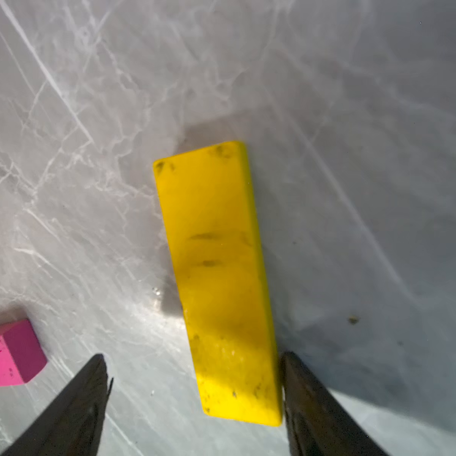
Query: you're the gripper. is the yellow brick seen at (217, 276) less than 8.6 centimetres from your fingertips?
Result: yes
